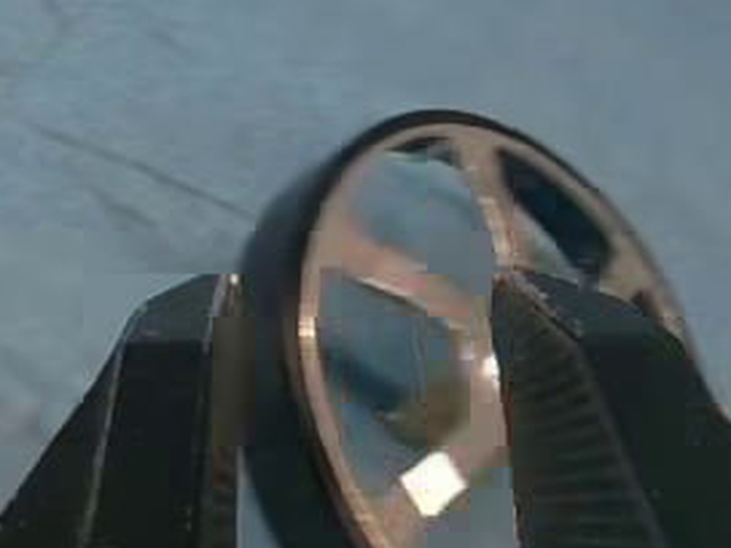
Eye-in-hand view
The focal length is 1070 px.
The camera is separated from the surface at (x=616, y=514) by 0.08m.
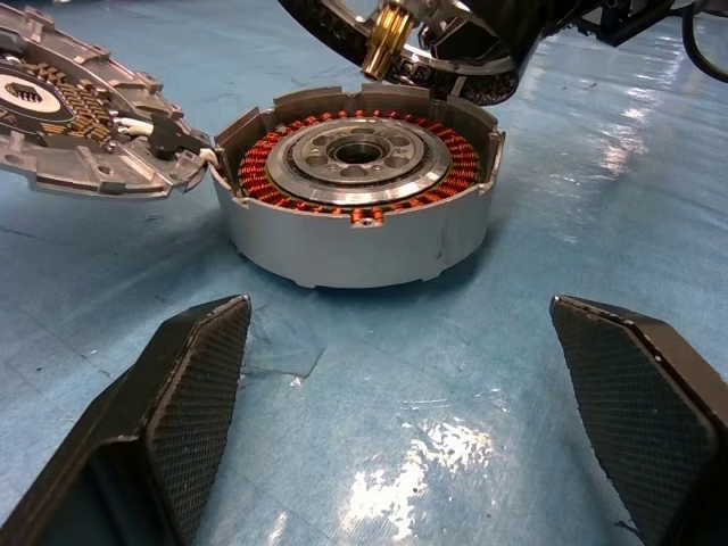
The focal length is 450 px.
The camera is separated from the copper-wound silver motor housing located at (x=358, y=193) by 0.13m.
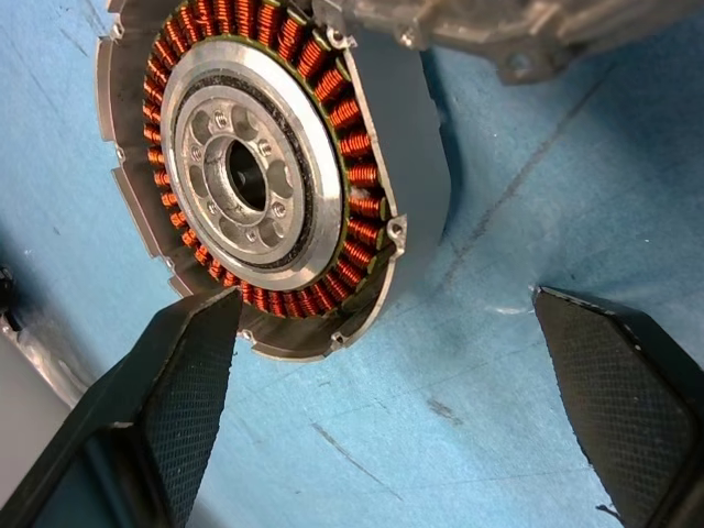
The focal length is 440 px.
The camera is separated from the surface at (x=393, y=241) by 0.10m.
